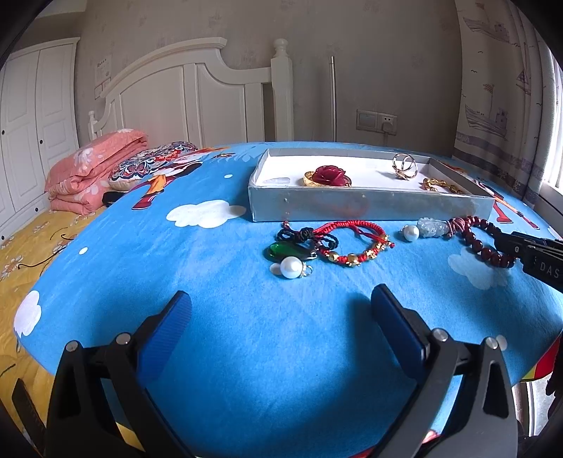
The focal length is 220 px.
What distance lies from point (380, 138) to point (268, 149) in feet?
2.260

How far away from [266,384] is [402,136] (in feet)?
3.165

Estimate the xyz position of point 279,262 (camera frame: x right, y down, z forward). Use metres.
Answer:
(-0.001, 0.021, 0.148)

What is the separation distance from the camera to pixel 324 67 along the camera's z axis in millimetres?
681

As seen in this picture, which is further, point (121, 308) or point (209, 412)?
point (121, 308)

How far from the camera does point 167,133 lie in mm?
948

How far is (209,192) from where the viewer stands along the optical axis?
26.2 centimetres

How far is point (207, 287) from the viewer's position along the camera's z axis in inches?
5.10

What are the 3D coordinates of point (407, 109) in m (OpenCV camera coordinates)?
(0.523, -0.504, 0.679)

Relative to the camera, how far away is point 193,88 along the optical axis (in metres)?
0.797

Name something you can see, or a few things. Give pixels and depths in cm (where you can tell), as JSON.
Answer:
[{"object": "patterned pillow", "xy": [151, 163], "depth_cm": 58.9}, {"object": "shallow grey box", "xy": [369, 208], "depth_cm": 18.0}, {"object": "green pendant", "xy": [281, 251], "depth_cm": 15.0}, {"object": "red cord bracelet", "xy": [352, 242]}, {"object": "white headboard", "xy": [197, 94], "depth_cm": 81.3}, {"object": "gold ring", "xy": [404, 165]}]

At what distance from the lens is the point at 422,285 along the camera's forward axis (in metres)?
0.118

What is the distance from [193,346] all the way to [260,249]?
8.6cm

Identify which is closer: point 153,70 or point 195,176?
point 195,176

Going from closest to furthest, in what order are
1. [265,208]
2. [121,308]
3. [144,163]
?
[121,308]
[265,208]
[144,163]

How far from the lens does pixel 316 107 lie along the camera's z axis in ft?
2.571

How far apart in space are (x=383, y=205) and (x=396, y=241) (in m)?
0.036

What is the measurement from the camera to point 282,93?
0.726 m
